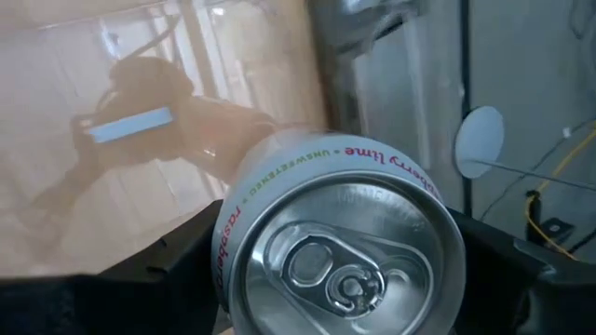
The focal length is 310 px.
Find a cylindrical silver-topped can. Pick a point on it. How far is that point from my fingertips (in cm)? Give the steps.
Where the fingertips would meet: pixel (322, 220), depth ~ 10.9 cm
Cylindrical silver-topped can: pixel (340, 252), depth ~ 7.2 cm
Forward = object depth - fingertip depth = 7.2 - 10.9 = -3.7 cm
Right of the fingertips ~ 0.1 cm
Down from the fingertips ~ 0.1 cm
Total distance = sqrt(forward**2 + right**2 + down**2) = sqrt((-3.7)**2 + 0.1**2 + 0.1**2) = 3.7 cm
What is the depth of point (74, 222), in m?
0.175
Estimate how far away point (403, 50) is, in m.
0.240
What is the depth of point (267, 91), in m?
0.204
